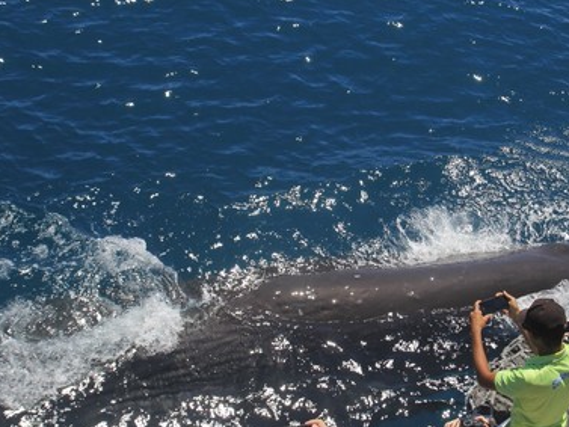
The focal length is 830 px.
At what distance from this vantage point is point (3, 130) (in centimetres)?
1734

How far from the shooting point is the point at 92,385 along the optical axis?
12.9 metres

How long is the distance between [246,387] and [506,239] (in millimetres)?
6385

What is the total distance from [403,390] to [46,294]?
20.4 feet

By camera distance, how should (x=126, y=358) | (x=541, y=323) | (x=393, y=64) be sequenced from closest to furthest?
(x=541, y=323) → (x=126, y=358) → (x=393, y=64)

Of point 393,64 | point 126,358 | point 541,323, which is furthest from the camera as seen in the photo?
point 393,64

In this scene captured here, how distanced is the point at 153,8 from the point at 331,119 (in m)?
5.59

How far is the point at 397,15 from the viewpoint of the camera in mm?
21738

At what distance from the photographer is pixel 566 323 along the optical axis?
27.4ft

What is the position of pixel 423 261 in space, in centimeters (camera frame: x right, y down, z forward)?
(266, 93, 1582)

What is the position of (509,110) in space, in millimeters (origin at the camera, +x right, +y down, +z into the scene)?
(5333, -2437, 19423)

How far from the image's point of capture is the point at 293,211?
649 inches

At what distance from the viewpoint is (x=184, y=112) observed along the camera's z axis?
1829 cm

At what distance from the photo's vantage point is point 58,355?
1331 cm

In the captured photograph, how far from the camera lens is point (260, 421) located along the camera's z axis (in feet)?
41.5

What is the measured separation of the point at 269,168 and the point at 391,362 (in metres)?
5.43

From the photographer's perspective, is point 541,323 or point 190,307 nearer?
point 541,323

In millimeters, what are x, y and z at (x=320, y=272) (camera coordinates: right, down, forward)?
(654, 1059, 15002)

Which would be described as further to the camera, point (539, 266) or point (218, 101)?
point (218, 101)

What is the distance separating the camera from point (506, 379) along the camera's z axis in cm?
777

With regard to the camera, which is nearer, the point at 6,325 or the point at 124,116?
the point at 6,325

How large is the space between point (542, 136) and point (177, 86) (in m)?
8.39

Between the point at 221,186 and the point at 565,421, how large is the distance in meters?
9.87
